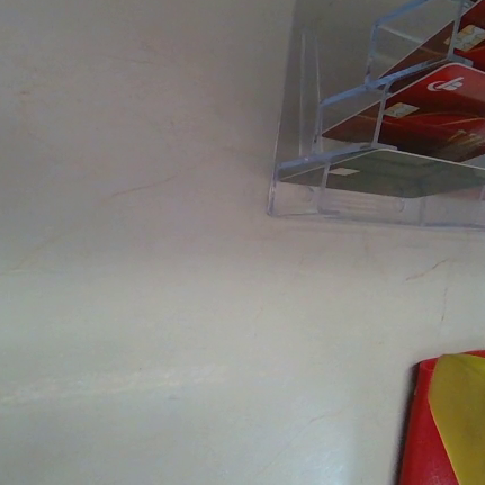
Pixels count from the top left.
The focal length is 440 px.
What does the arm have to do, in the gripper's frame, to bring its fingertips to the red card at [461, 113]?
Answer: Right by 0.089 m / up by 0.037 m / forward by 0.085 m.
